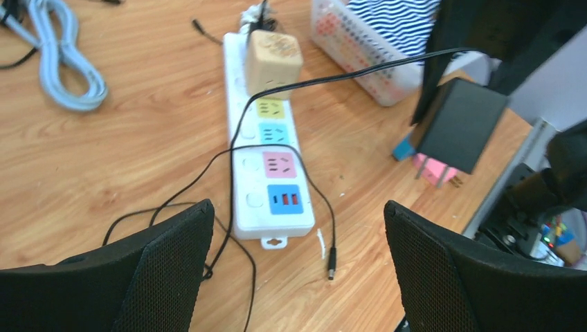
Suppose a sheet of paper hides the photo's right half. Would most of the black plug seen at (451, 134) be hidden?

yes

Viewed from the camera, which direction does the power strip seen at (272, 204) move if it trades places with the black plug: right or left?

right

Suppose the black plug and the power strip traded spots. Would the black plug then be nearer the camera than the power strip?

no

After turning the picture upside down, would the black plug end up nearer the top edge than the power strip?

no

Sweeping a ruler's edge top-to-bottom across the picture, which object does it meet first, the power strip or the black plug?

the black plug

